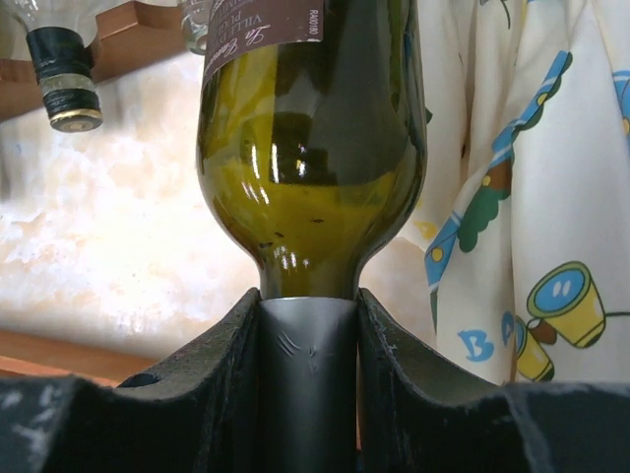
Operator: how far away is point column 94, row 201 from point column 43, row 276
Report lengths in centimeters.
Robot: 6.2cm
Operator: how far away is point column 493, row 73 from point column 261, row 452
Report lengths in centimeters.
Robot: 17.9cm
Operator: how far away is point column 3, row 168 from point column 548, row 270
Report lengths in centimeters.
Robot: 34.6cm
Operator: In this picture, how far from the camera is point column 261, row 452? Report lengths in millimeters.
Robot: 111mm
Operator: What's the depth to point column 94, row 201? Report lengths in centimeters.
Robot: 28.4cm
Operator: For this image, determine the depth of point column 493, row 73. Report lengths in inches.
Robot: 7.5in
